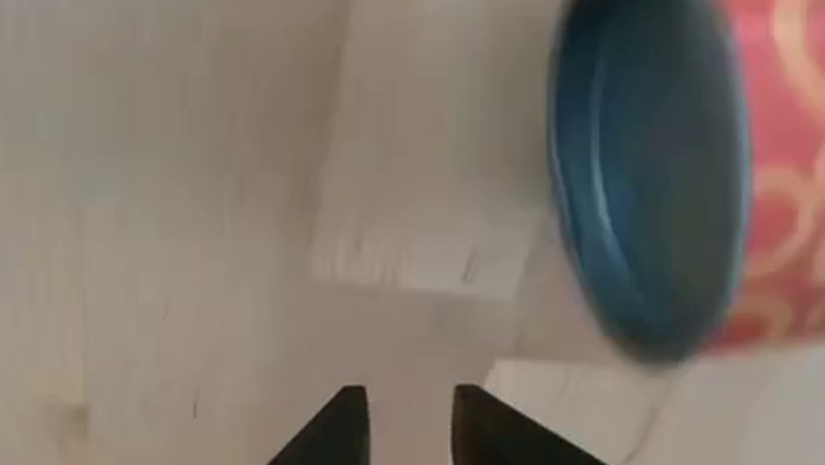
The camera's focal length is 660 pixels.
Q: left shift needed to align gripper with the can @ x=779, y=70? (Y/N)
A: N
